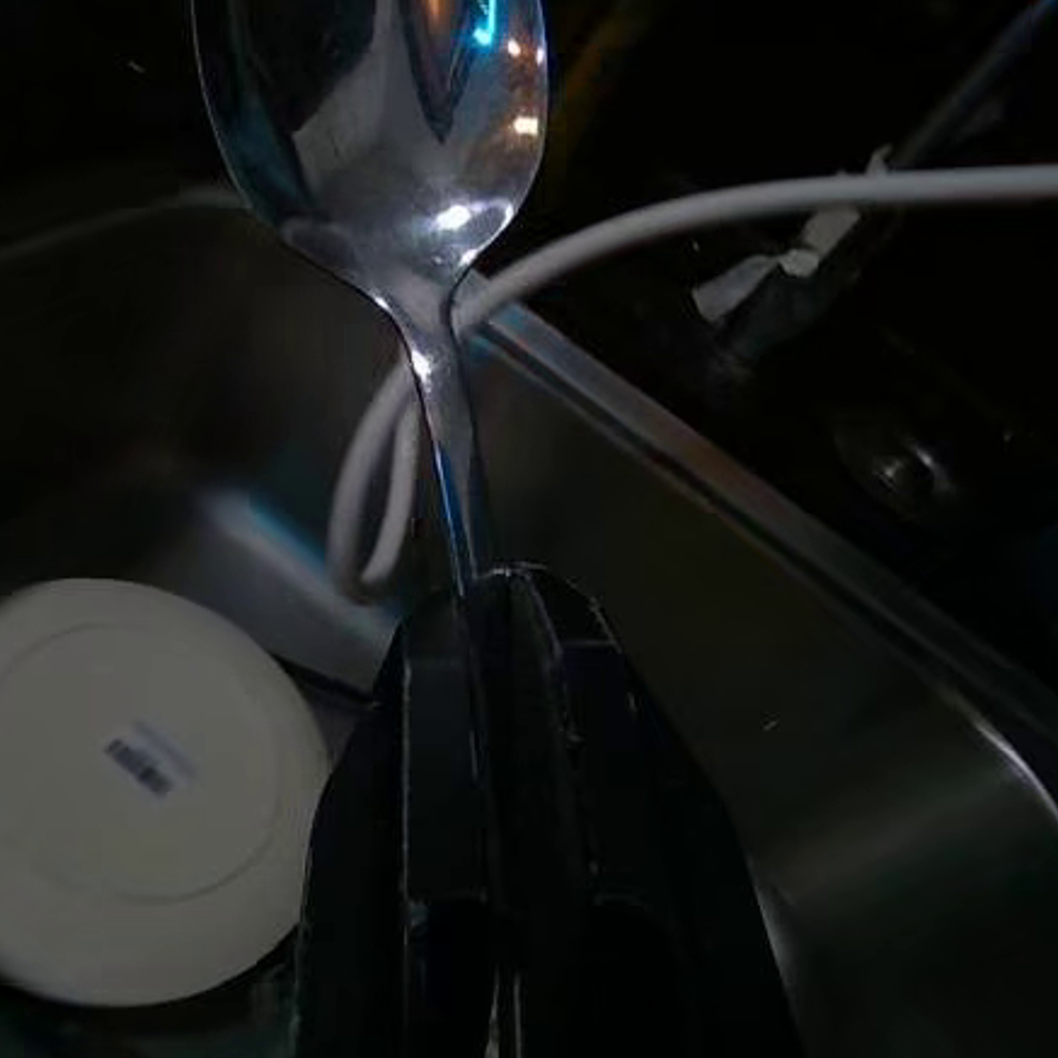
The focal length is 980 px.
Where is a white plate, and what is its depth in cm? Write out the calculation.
Location: (100, 780)
Opposite edges: (52, 999), (147, 586)
Size in the image = sqrt((147 - 52)^2 + (999 - 586)^2) = 424 px
True size ≈ 20.0 cm
Distance = focal length * true size / size in the image = 980 * 20.0 / 424 = 46.2 cm
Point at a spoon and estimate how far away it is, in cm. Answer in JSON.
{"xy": [376, 69], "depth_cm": 13.4}
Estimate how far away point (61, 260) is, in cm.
42.3
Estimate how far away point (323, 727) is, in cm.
54.8
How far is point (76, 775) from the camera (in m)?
0.429
